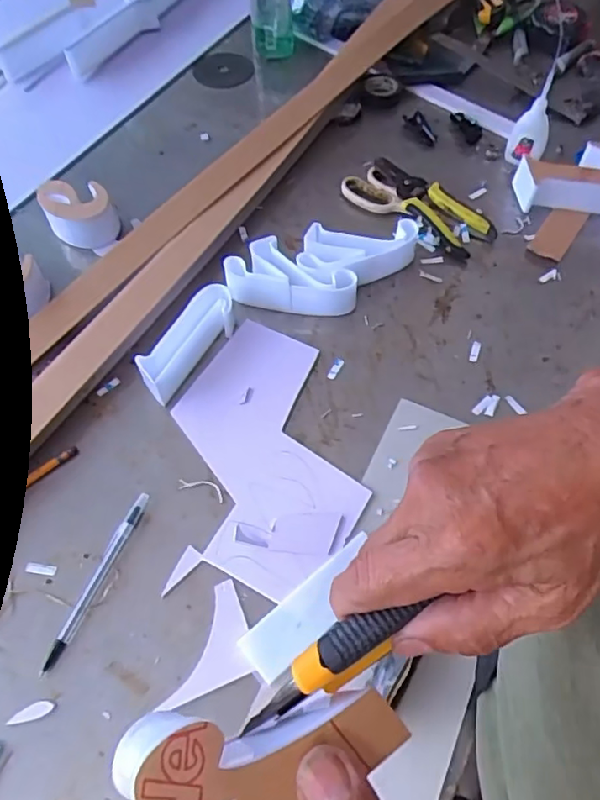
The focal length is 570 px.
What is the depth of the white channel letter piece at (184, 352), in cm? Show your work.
Edges: (231, 297), (146, 385)
Physical size across the line of sight ~ 12.1 cm
Size in pixels = sqrt((231 - 146)**2 + (385 - 297)**2) = 122 px
Distance = focal length * physical size / size in pixels = 570 * 12.1 / 122 = 56.5 cm
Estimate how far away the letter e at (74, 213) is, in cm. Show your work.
Edges: (44, 215), (118, 215)
Physical size across the line of sight ~ 8.5 cm
Size in pixels = 118 - 44 = 74 px
Distance = focal length * physical size / size in pixels = 570 * 8.5 / 74 = 65.5 cm
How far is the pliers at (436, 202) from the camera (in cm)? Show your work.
Edges: (380, 157), (486, 243)
Physical size across the line of sight ~ 16.4 cm
Size in pixels = sqrt((486 - 380)**2 + (243 - 157)**2) = 136 px
Distance = focal length * physical size / size in pixels = 570 * 16.4 / 136 = 68.7 cm
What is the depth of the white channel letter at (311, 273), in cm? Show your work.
Edges: (223, 264), (415, 255)
Physical size across the line of sight ~ 20.8 cm
Size in pixels = sqrt((415 - 223)**2 + (264 - 255)**2) = 192 px
Distance = focal length * physical size / size in pixels = 570 * 20.8 / 192 = 61.8 cm
